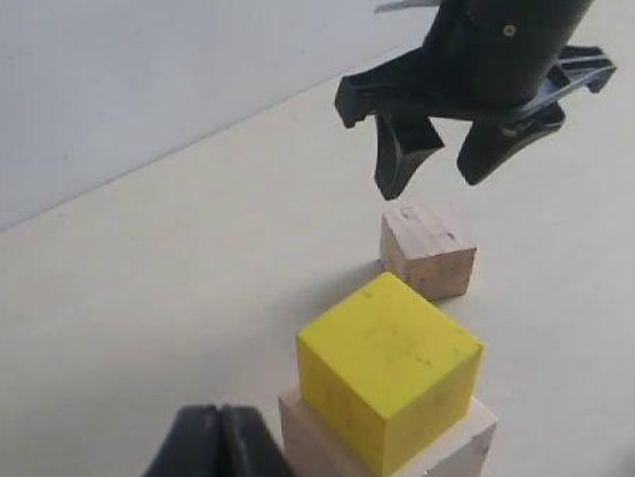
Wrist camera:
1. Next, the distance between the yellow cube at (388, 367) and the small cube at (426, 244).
About 18.7 centimetres
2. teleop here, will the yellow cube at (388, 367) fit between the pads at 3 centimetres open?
Nope
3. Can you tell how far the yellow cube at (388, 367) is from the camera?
About 30.9 centimetres
